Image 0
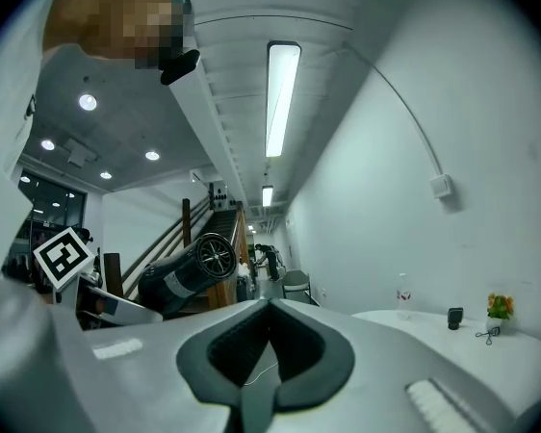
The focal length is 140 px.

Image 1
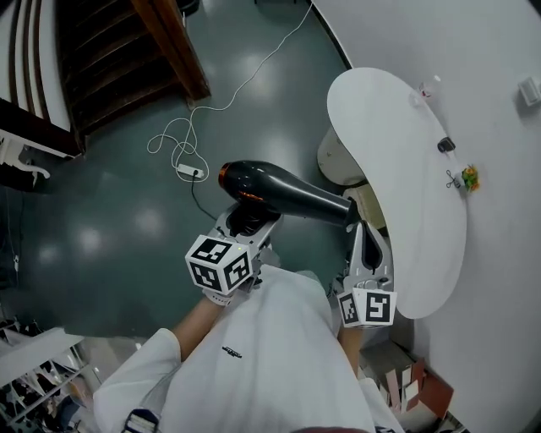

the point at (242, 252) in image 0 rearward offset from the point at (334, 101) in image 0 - 2.08 meters
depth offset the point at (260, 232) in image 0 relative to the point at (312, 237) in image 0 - 2.84 meters
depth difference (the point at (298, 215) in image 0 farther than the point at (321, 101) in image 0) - 1.87 meters
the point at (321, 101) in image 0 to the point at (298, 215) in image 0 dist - 2.24 meters
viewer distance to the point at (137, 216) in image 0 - 1.96 meters
